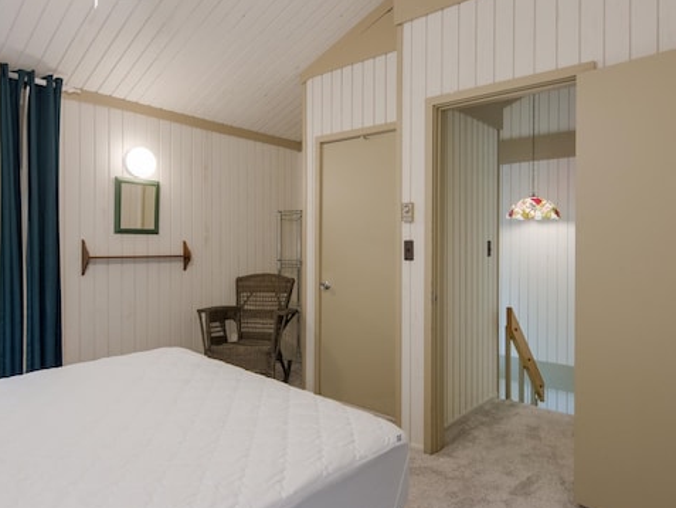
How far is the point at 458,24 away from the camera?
2.51m

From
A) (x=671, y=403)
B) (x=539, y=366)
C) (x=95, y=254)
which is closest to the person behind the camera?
(x=671, y=403)

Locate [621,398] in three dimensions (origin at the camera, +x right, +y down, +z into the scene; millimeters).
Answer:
(1251, 634, 1980)

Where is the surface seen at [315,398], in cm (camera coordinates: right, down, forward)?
(-10, 60, 186)

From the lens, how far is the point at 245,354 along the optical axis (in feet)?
11.2

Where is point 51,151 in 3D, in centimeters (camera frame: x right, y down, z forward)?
(-188, -68, 287)

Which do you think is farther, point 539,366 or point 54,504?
point 539,366

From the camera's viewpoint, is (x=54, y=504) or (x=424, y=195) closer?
(x=54, y=504)

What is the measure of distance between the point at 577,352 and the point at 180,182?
316 cm

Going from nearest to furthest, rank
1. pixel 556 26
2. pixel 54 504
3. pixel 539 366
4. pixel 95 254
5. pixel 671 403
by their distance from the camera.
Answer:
1. pixel 54 504
2. pixel 671 403
3. pixel 556 26
4. pixel 95 254
5. pixel 539 366

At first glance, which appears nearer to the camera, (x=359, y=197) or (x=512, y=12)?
(x=512, y=12)

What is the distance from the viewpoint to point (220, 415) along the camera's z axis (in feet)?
5.32

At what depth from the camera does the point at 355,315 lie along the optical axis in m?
3.35

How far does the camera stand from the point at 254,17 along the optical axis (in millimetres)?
3002

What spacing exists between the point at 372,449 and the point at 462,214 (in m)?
2.03

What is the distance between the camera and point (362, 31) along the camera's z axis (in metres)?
3.21

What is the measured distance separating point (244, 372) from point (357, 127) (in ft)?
6.34

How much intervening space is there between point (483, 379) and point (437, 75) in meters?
2.28

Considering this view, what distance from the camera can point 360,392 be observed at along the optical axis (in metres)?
3.33

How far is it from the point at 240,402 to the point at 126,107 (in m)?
2.66

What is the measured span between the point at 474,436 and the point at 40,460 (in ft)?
8.03

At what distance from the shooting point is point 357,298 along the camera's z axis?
3327mm

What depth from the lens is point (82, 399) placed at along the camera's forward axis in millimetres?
1739
